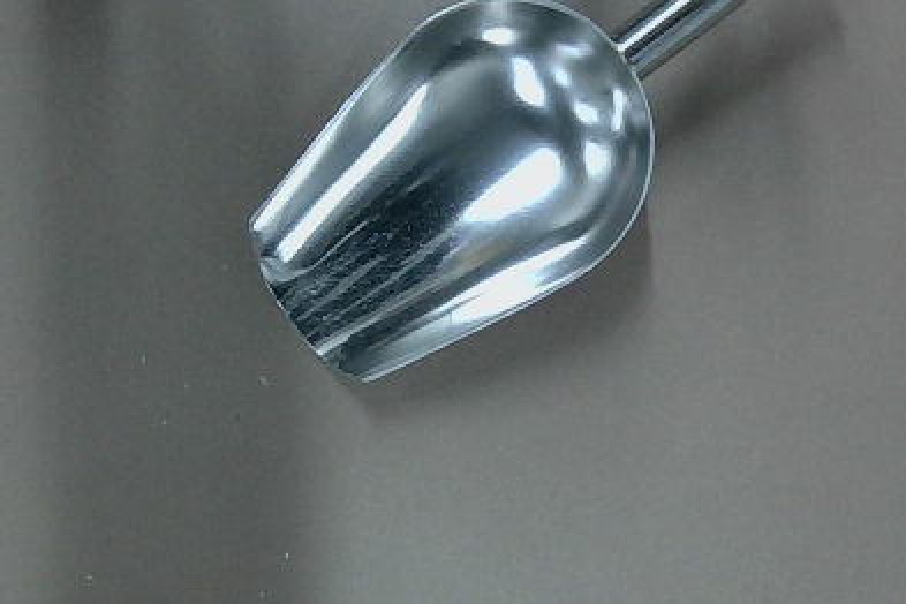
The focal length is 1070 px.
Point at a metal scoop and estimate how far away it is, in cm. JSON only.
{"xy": [482, 169], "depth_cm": 35.7}
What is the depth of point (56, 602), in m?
0.374
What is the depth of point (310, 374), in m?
0.378
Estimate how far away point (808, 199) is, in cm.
38.2
